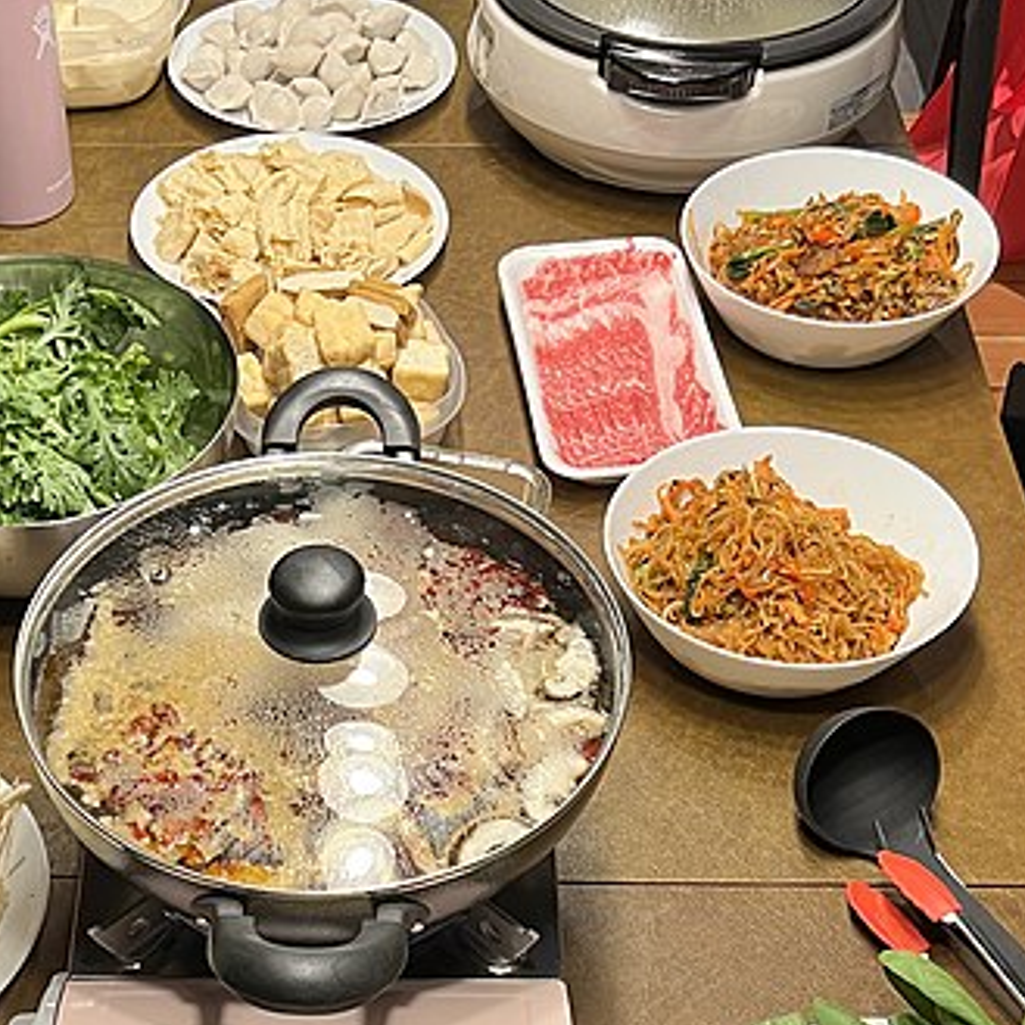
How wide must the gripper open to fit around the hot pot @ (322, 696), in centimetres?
About 26 cm.

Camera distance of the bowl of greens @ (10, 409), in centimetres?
160 cm.

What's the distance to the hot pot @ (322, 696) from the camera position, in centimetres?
131 cm from the camera.

